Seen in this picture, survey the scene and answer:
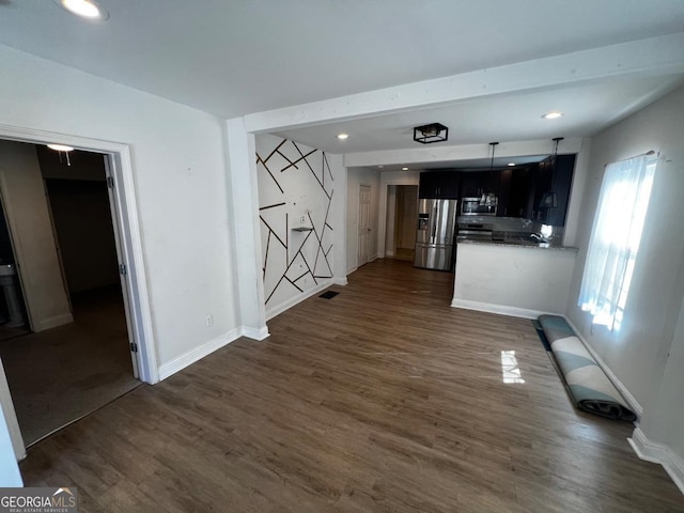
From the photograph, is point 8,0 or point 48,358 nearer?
point 8,0

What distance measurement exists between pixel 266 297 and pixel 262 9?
10.5 feet

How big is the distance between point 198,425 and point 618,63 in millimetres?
3573

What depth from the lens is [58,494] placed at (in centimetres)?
158

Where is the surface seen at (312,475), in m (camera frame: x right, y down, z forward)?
(-0.18, 1.35, 1.70)

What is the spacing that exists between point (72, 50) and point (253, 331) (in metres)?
2.83

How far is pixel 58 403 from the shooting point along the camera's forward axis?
225 centimetres

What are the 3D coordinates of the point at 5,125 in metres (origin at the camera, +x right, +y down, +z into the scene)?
(-1.98, -0.77, 1.62)

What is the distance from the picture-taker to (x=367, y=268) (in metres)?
6.78

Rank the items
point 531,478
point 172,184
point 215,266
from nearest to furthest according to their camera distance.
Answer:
point 531,478
point 172,184
point 215,266

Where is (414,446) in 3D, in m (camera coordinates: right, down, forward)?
(0.50, 1.31, 1.90)

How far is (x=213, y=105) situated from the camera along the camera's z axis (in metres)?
2.56

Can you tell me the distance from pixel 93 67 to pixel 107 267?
4.65 m

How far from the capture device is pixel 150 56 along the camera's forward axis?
170cm

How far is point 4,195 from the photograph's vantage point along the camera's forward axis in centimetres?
315

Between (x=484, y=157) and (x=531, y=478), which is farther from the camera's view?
(x=484, y=157)

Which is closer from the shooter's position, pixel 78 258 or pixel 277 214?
pixel 277 214

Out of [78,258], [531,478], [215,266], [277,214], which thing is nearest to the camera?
[531,478]

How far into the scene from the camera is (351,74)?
1914 mm

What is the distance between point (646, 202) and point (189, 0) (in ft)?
11.1

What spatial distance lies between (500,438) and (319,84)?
2913 mm

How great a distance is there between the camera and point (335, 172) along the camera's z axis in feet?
17.2

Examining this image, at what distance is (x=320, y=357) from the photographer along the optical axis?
2.98 meters
